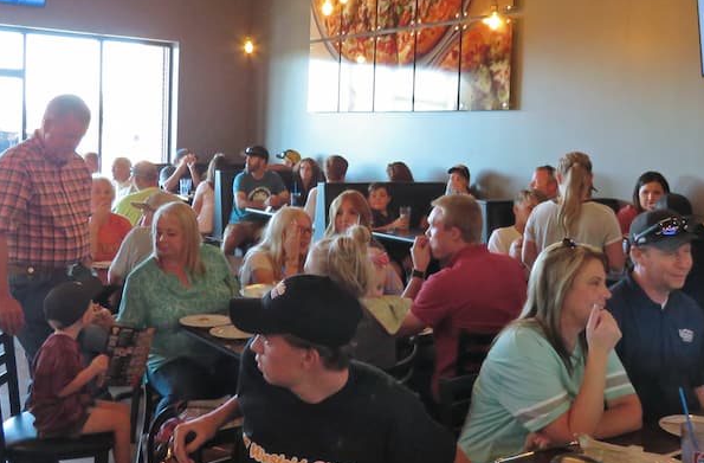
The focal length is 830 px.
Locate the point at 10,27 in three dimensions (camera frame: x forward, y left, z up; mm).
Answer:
(9886, 4052, 2412)

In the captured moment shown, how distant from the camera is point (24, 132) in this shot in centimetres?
1011

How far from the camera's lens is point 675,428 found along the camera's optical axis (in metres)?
2.26

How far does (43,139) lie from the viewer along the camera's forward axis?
3922mm

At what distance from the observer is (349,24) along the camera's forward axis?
32.4 feet

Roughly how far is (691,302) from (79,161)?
286cm

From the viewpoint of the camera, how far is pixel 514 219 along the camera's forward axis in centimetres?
693

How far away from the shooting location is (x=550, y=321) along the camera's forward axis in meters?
2.33

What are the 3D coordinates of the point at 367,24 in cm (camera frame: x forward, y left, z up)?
(961, -18, 239)

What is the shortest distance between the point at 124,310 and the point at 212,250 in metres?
0.52

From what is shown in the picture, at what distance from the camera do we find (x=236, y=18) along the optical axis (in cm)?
1157

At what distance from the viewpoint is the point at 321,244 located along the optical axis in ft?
11.3

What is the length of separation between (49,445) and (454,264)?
1759 mm

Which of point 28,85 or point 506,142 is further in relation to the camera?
point 28,85

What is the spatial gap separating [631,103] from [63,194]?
484 centimetres

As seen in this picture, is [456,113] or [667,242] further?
[456,113]

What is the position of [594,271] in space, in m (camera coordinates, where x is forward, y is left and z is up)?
(2.32, -0.68, -0.11)

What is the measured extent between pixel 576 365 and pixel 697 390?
663 millimetres

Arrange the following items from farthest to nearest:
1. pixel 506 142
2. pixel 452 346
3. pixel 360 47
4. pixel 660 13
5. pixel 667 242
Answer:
pixel 360 47
pixel 506 142
pixel 660 13
pixel 452 346
pixel 667 242

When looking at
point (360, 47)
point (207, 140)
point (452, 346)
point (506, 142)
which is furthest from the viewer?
point (207, 140)

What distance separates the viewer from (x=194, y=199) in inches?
317

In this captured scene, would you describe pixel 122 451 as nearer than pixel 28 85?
Yes

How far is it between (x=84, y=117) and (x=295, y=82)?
23.4 ft
